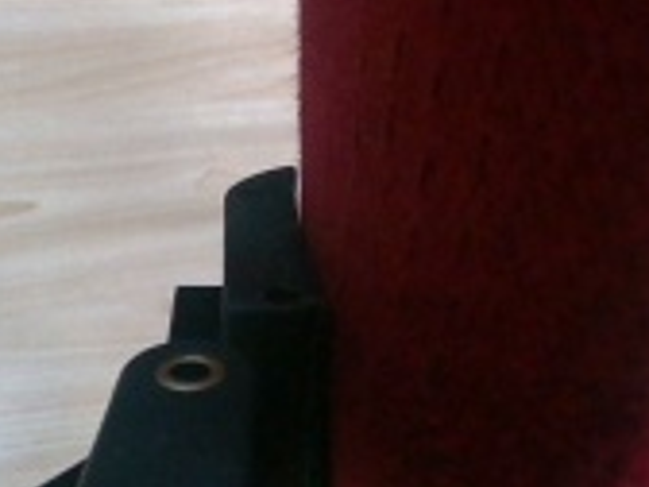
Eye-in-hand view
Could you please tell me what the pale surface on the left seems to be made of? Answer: It seems to be made of wood, or a material with a wood-grain finish.
Based on this photo, what's the distance between the surface at [291, 121] and the point @ [585, 137]? Reply in plain English. Answer: The distance of the surface at [291, 121] from the point @ [585, 137] is about 322 millimetres.
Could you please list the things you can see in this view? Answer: I can see a pale wood-grain surface, a dark red textured surface, and a black part with a metal-rimmed hole.
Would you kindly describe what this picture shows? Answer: It is a slightly blurry close-up of a black part, probably the gripper, beside a large dark red textured surface, with a light wood-grain surface on the left.
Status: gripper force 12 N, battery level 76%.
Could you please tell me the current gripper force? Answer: 12 N
From this vantage point, how far off is the surface at [627, 44]? Reply in plain English. Answer: The distance from the camera to the surface at [627, 44] comes out to 47 millimetres.
